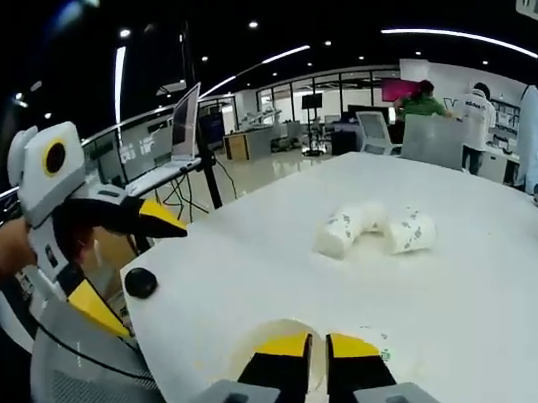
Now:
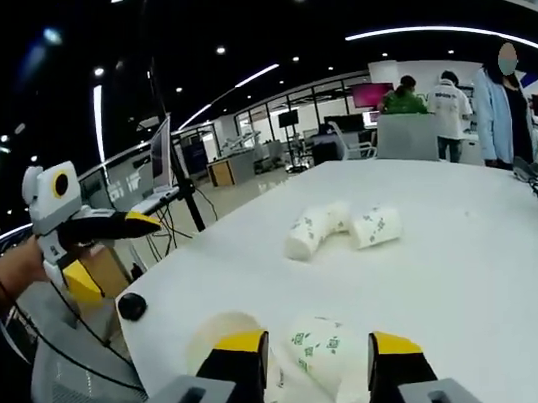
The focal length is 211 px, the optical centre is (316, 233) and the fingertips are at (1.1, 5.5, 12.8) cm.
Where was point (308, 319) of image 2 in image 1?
[354, 328]
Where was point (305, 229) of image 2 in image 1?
[343, 226]
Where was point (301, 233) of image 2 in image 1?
[338, 230]
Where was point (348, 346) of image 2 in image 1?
[396, 360]
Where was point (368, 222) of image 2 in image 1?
[406, 229]
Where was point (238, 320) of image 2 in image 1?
[285, 326]
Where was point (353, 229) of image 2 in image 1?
[389, 233]
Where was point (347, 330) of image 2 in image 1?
[393, 343]
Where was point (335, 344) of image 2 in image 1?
[386, 357]
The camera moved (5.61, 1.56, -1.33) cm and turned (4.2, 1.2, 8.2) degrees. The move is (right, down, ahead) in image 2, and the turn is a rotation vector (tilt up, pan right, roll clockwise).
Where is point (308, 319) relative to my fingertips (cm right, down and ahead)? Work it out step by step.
Same point in image 1: (354, 328)
Lens distortion: too large to triangulate
Estimated depth ≈ 19.7 cm
Right of the camera ≈ -0.8 cm
Down from the camera ≈ 8.5 cm
Offset = (right, down, depth) - fingertips = (-0.8, 8.5, 19.7) - (1.1, 5.5, 12.8) = (-1.9, 3.0, 6.9) cm
If I closed now, would that point be between the fingertips? no
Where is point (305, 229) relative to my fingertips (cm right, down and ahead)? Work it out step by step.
Same point in image 1: (343, 226)
Lens distortion: small
With the camera's turn undone = (343, 226) rotated by (-4.2, -1.2, -8.2) degrees = (338, 238)
Disparity in x = 338 - 305 = 33 px
Pixels from centre = 338 - 316 = 22 px
Depth = (focal length · move right - pixels from centre · move ahead) / disparity = (211 · 5.61 - 22 · (-1.33)) / 33 = (1183.71 - (-29.26)) / 33 = 1212.97 / 33 = 36.8 cm
Right of the camera = (x - centre x) · depth / focal length = (305 - 316) · 36.8 / 211 = -1.9 cm
Down from the camera = (y - centre y) · depth / focal length = (229 - 233) · 36.8 / 211 = -0.7 cm
Offset = (right, down, depth) - fingertips = (-1.9, -0.7, 36.8) - (1.1, 5.5, 12.8) = (-3.0, -6.2, 24.0) cm
If I closed now, would that point be between the fingertips? no
